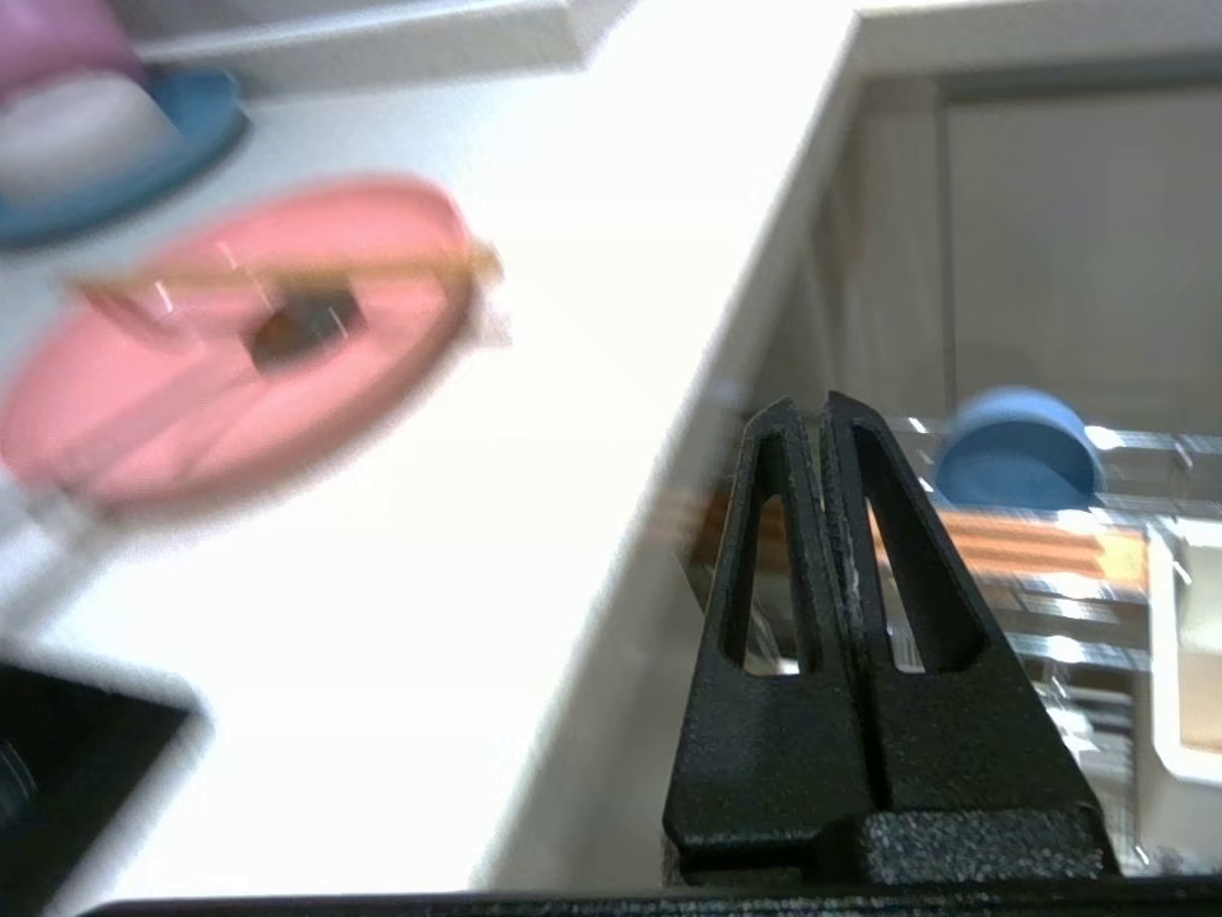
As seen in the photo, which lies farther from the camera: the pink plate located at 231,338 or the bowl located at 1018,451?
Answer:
The bowl.
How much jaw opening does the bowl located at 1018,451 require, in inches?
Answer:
About 4 in.
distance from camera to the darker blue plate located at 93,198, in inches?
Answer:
About 21 in.
